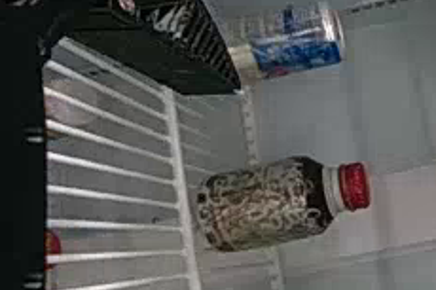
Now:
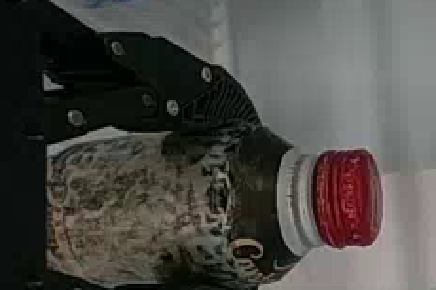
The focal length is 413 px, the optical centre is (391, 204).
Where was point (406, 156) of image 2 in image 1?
[374, 166]
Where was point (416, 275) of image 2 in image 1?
[386, 239]
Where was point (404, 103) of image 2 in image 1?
[371, 132]
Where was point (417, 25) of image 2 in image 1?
[376, 83]
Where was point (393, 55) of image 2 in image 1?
[361, 103]
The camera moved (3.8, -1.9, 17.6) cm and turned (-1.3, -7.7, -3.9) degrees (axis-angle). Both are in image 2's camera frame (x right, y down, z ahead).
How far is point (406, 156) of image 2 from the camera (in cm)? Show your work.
In image 1: (374, 166)
Lens distortion: small
Corrected for the turn = (374, 166) rotated by (1.3, 7.7, 3.9) degrees = (433, 157)
Shift in x = 433 - 406 = 27 px
Pixels from centre = 433 - 391 = 42 px
Depth = (focal length · move right - pixels from centre · move ahead) / shift = (413 · 3.8 - 42 · 17.6) / 27 = (1569.4 - 739.2) / 27 = 830.2 / 27 = 30.7 cm
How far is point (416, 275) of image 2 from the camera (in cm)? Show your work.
In image 1: (386, 239)
Lens distortion: small
Corrected for the turn = (386, 239) rotated by (1.3, 7.7, 3.9) degrees = (440, 231)
Shift in y = 231 - 275 = -44 px
Pixels from centre = 231 - 204 = 27 px
Depth = (focal length · move down - pixels from centre · move ahead) / shift = (413 · (-1.9) - 27 · 17.6) / (-44) = (-784.7 - 475.2) / (-44) = -1259.9 / (-44) = 28.6 cm
